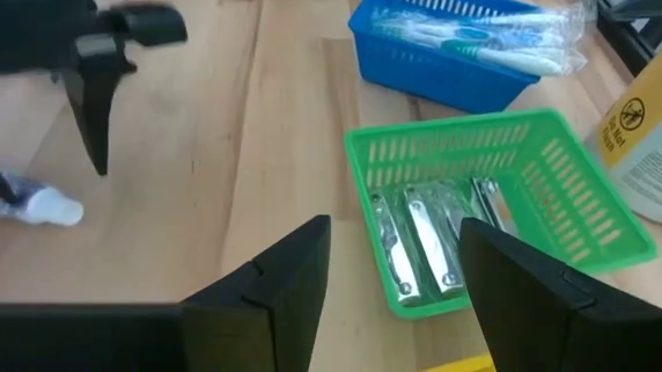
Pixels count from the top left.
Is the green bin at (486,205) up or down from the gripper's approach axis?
down
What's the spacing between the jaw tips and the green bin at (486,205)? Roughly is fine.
roughly 17 centimetres
